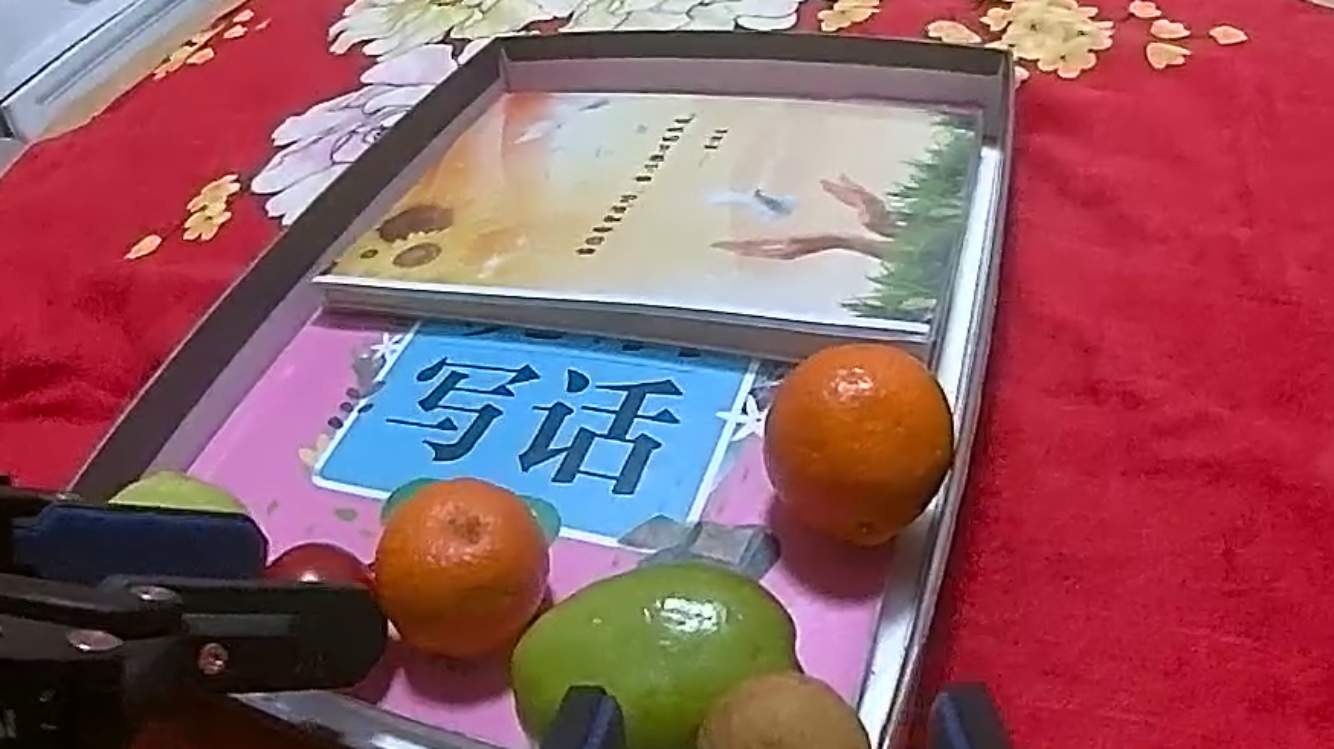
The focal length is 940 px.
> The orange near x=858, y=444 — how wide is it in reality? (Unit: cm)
I'd estimate 4.1 centimeters.
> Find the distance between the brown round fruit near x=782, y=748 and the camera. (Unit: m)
It's 0.132 meters away.
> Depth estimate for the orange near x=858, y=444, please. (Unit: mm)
I'd say 192 millimeters.
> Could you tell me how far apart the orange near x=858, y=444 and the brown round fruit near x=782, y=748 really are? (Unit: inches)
It comes to 3.0 inches.
